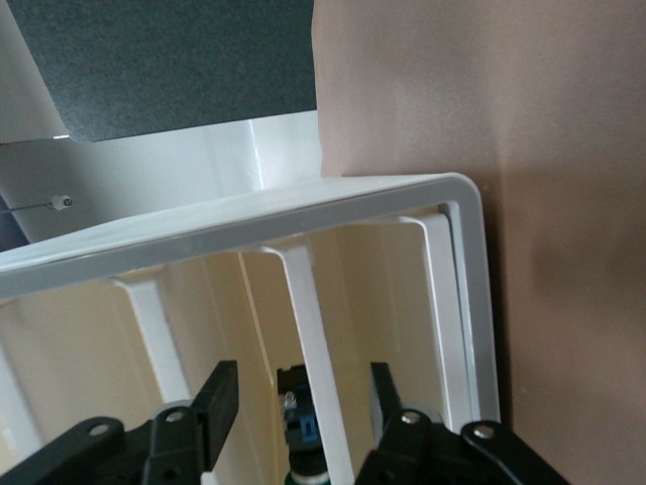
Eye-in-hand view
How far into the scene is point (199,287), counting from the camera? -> 24 centimeters
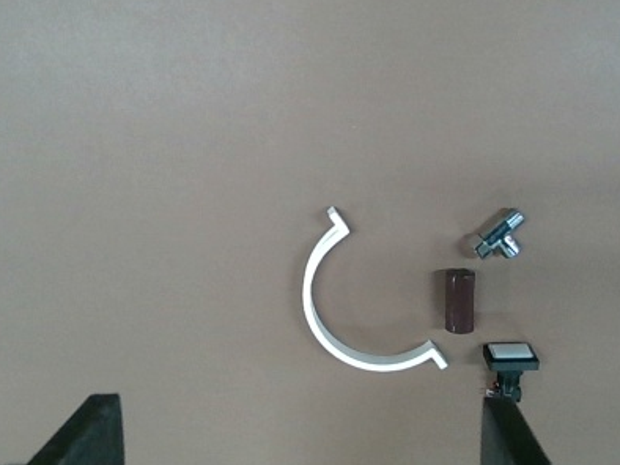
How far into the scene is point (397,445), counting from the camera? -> 67 centimeters
